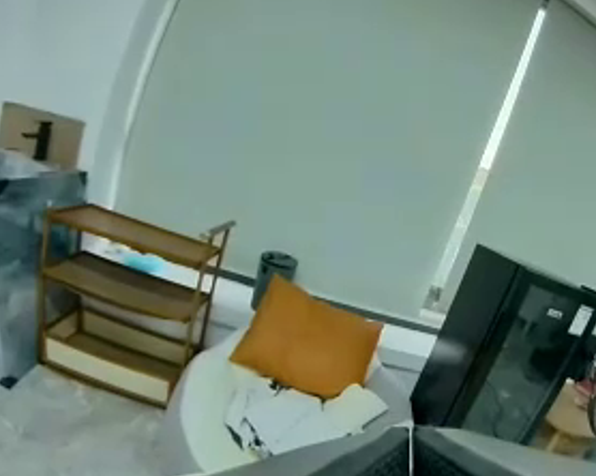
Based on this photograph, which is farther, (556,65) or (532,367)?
(556,65)

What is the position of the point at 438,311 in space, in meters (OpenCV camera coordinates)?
(0.753, 0.406, 1.620)

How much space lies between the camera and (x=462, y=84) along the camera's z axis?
1.372 m

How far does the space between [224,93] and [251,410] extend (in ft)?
4.407

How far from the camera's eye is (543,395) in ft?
2.698

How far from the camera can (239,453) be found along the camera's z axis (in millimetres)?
939

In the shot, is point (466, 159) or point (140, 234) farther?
point (466, 159)

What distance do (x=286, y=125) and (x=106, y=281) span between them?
100.3 centimetres

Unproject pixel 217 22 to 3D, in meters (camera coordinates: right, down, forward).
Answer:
(-0.424, -1.000, 1.449)

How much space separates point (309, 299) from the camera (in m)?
1.358

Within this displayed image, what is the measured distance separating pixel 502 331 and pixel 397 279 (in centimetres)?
80.7

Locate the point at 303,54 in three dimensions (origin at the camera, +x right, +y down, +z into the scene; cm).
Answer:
(-1.2, -84.2, 143.8)

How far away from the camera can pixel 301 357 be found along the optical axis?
1.245 m

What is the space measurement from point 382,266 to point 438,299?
14.56 inches

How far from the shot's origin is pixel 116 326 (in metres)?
1.517

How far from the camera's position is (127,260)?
159.5 centimetres

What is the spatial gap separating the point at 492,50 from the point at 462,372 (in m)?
1.532

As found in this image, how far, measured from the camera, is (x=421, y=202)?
151.1 cm

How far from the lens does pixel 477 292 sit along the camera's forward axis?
100.6cm

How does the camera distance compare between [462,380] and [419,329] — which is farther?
[419,329]

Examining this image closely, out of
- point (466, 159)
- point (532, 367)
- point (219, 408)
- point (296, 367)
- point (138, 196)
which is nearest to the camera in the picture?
point (532, 367)

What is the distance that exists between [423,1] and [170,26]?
1202 mm

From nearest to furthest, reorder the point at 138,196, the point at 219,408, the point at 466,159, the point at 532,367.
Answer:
the point at 532,367, the point at 219,408, the point at 466,159, the point at 138,196
